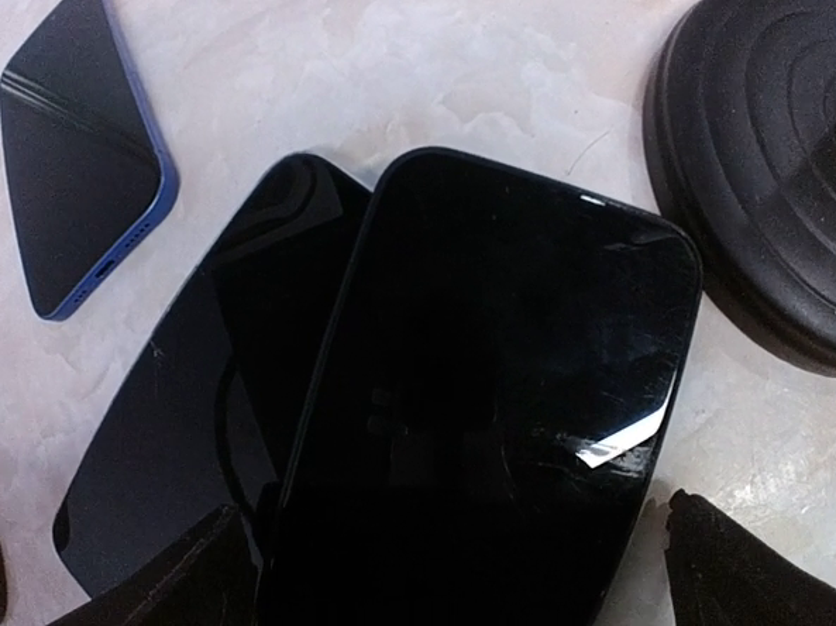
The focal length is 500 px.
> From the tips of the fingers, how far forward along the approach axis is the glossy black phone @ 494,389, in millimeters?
14 millimeters
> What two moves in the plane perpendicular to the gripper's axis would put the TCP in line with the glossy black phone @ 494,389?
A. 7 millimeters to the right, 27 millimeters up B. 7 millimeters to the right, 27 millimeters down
A
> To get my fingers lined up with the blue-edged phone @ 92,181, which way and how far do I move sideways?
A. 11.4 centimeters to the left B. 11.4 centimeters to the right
A
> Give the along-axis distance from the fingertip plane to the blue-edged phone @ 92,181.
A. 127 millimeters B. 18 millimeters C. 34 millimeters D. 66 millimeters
D
